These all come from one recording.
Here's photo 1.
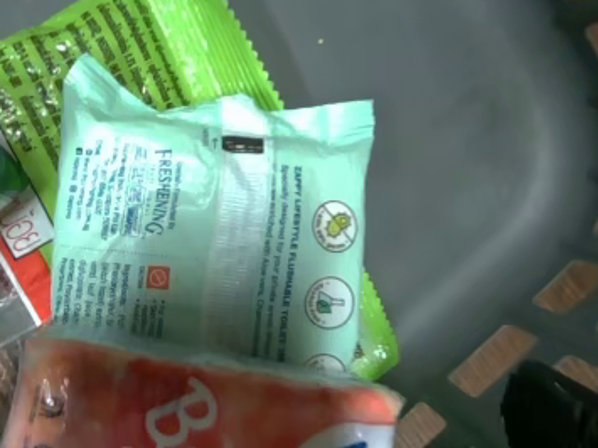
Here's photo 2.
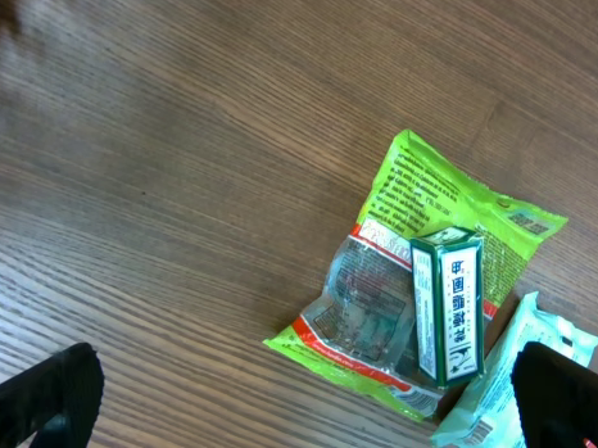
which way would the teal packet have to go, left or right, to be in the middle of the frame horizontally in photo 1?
right

